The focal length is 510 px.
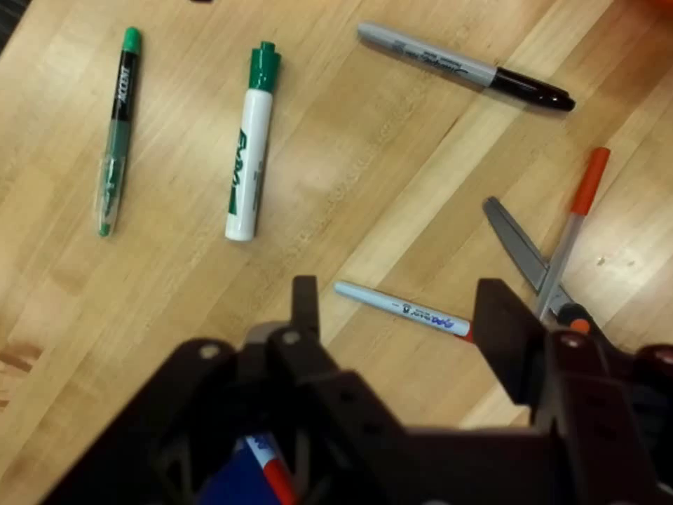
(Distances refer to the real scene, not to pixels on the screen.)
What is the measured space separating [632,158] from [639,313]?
9.9 centimetres

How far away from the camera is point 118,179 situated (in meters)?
0.335

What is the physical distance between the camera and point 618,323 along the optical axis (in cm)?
34.5

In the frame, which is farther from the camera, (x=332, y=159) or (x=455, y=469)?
(x=332, y=159)

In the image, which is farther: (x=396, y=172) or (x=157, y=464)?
(x=396, y=172)

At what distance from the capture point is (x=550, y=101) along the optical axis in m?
0.314

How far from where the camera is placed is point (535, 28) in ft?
1.033

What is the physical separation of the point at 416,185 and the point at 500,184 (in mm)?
52

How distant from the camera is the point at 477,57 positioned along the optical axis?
0.318 m

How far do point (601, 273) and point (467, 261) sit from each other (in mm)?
85

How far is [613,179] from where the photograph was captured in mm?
329

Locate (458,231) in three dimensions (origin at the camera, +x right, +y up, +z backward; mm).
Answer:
(78, 14, -336)

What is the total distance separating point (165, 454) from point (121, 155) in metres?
0.289

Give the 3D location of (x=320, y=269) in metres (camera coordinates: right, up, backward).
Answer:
(-0.011, -0.012, -0.345)

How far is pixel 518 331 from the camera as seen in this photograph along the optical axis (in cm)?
14.2

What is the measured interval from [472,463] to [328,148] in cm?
26.5

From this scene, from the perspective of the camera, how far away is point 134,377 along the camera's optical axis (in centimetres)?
36.7

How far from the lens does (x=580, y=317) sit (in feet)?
1.105

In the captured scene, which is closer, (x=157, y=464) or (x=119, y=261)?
(x=157, y=464)

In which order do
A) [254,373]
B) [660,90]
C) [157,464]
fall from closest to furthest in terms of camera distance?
1. [157,464]
2. [254,373]
3. [660,90]

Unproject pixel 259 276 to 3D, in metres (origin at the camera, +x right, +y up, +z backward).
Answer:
(-0.053, -0.017, -0.348)

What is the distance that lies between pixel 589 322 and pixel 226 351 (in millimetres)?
290

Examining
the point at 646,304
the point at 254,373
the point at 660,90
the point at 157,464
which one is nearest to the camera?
the point at 157,464
